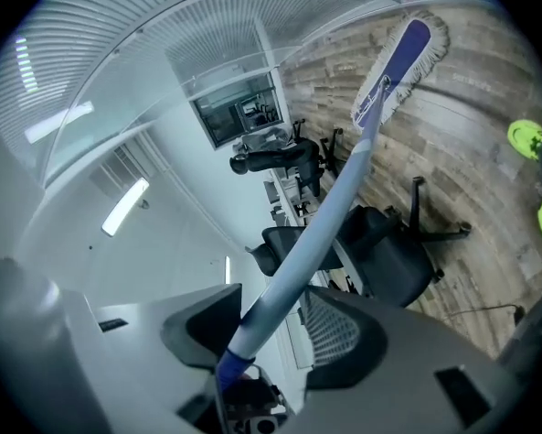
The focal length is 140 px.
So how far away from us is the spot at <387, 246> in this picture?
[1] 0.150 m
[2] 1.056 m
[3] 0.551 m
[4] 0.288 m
[3] 0.551 m
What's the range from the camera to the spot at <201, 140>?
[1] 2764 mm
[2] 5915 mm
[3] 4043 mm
[1] 2764 mm
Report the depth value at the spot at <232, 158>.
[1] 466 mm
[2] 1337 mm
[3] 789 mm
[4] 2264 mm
[2] 1337 mm
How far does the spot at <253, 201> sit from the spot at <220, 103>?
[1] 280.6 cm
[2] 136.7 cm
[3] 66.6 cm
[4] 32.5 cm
[1] 280.6 cm
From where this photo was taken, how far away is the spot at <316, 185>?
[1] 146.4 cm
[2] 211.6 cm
[1] 146.4 cm
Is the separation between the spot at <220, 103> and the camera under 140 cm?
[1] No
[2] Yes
[1] No
